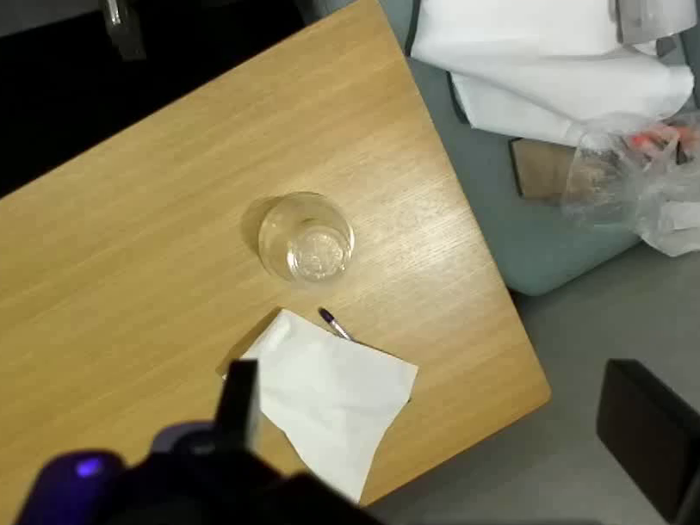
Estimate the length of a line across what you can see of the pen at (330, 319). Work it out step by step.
Physical size ~ 5.1 cm
Opposite edges: (319, 308), (352, 341)
Apparent size = sqrt((352 - 319)**2 + (341 - 308)**2) = 47 px
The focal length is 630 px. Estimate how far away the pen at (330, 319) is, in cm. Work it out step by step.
Depth = focal length * physical size / apparent size = 630 * 5.1 / 47 = 68.4 cm
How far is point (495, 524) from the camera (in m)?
0.72
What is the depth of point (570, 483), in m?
0.71
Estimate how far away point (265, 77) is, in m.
0.57
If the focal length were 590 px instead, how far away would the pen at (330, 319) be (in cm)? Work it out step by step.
Depth = focal length * physical size / apparent size = 590 * 5.1 / 47 = 64.0 cm
